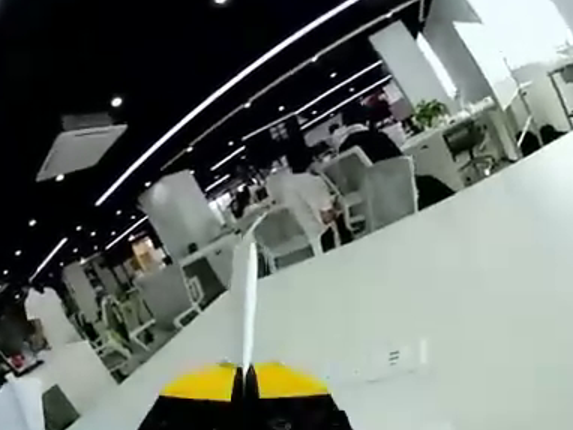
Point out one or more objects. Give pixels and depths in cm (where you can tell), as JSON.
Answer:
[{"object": "power strip", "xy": [401, 357], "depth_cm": 34.0}, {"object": "long white table", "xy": [545, 247]}]

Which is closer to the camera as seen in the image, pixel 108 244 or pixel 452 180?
pixel 452 180

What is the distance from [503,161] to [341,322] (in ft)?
12.606

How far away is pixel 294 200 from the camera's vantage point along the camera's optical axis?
2.367 m

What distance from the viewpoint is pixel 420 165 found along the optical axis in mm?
2722

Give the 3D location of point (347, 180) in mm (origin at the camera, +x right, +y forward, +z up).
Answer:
(452, 2303, 254)

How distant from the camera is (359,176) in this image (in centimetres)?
220.0

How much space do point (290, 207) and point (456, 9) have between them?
13.328 ft

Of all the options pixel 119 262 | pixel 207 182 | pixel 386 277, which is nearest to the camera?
pixel 386 277

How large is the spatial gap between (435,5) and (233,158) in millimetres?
4636

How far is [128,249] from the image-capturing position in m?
4.792

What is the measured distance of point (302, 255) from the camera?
93.57 inches

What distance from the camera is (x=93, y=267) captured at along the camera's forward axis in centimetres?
440.1

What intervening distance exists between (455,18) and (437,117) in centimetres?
239.3

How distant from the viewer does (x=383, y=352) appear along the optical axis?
0.368 m

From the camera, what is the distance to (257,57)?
145.94 inches

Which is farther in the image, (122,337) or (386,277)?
(122,337)

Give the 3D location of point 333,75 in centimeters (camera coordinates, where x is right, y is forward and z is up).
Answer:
(93.0, 540.9, 256.4)
